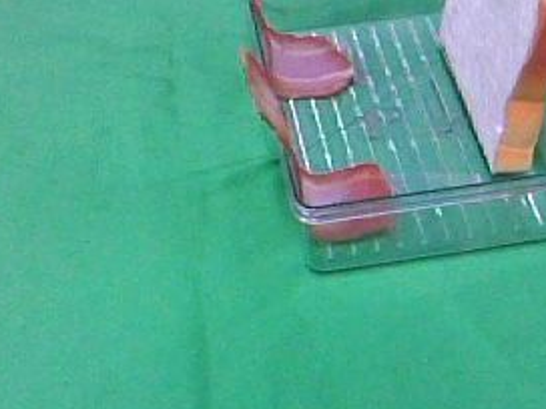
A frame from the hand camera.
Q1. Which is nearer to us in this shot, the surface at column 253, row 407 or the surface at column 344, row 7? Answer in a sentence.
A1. The surface at column 253, row 407 is the nearer one.

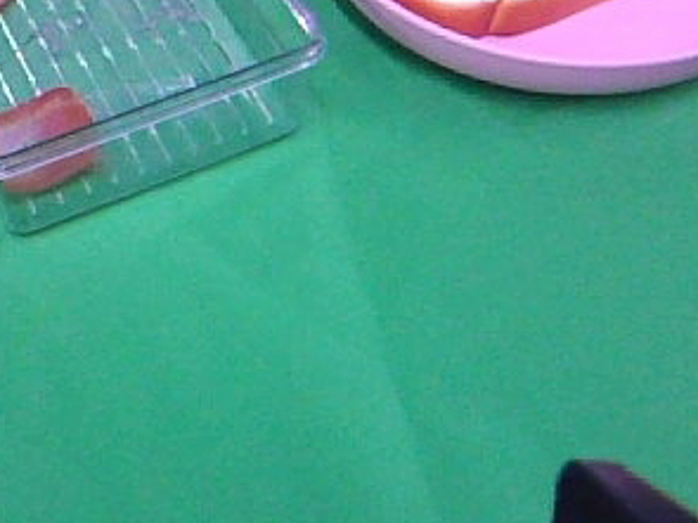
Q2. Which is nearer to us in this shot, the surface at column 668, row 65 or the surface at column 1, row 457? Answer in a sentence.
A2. The surface at column 1, row 457 is the nearer one.

